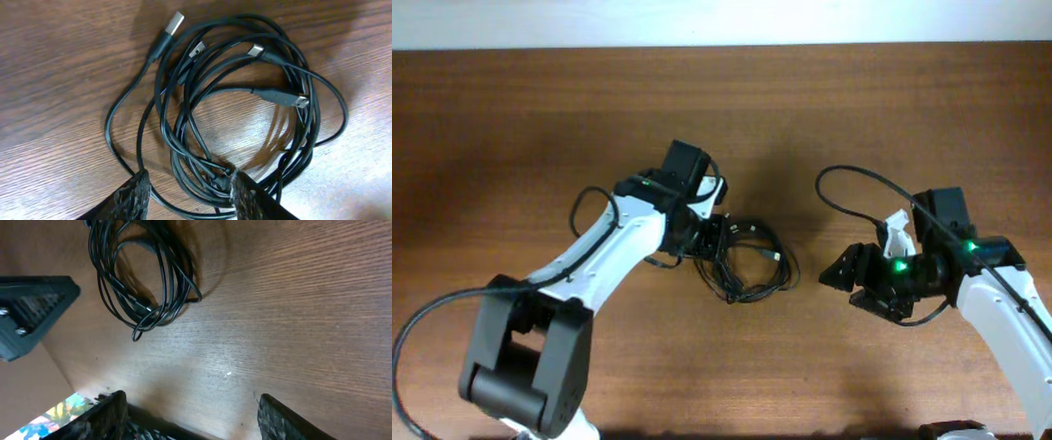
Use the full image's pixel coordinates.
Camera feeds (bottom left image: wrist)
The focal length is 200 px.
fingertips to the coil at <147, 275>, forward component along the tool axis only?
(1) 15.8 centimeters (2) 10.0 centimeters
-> 1
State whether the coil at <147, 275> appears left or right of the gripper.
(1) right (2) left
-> 2
